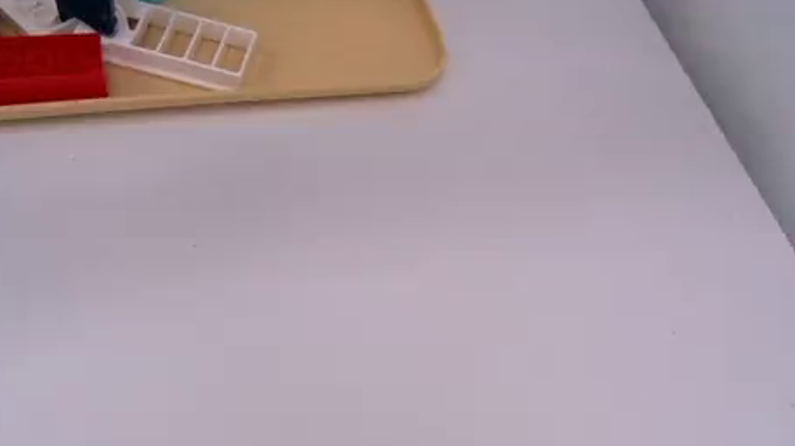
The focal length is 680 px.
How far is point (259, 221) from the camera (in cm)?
35.7
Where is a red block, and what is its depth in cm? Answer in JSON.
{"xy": [42, 70], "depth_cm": 34.9}
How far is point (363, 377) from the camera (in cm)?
32.5
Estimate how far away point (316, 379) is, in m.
0.32
